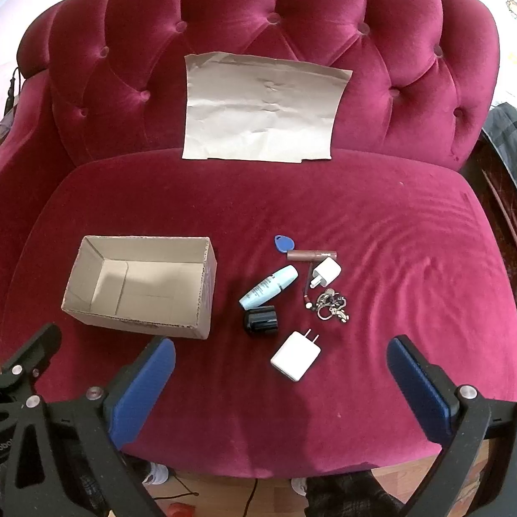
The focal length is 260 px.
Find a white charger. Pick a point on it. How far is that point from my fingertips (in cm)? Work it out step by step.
Where the fingertips would meet: at (285, 332), depth ~ 12.9 cm
White charger: at (296, 356), depth ~ 30.1 cm
Forward = object depth - fingertip depth = 30.1 - 12.9 = 17.2 cm
Right of the fingertips ~ 1.5 cm
Down from the fingertips ~ 7.9 cm
Distance = sqrt(forward**2 + right**2 + down**2) = sqrt(17.2**2 + 1.5**2 + 7.9**2) = 19.0 cm
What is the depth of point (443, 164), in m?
0.548
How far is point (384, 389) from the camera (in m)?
0.308
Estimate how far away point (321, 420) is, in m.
0.287
